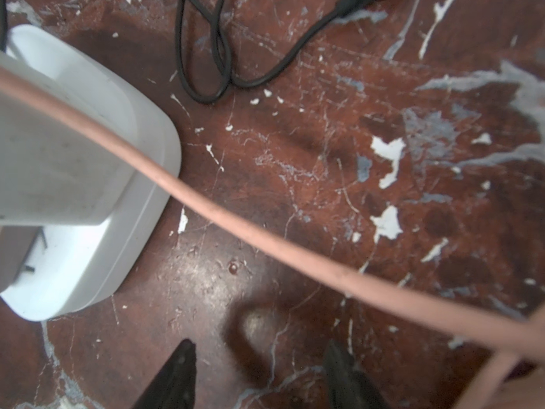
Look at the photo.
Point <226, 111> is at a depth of 0.112 metres.
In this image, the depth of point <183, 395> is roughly 0.078 metres.
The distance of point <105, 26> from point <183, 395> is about 0.161 metres.
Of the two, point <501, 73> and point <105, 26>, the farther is point <105, 26>.
